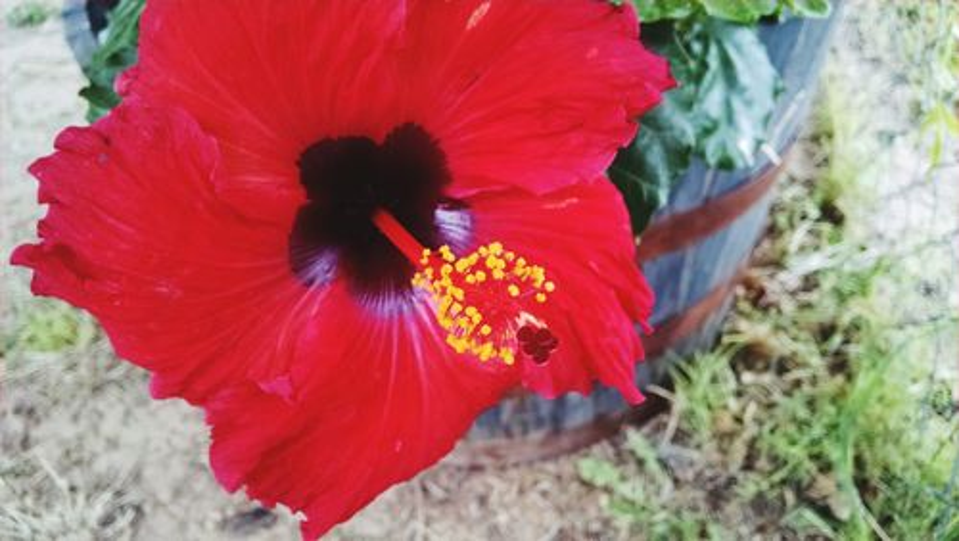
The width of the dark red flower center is 2 in.
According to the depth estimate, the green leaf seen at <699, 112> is 19 in from the camera.
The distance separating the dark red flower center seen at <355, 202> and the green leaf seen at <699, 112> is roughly 7 in.
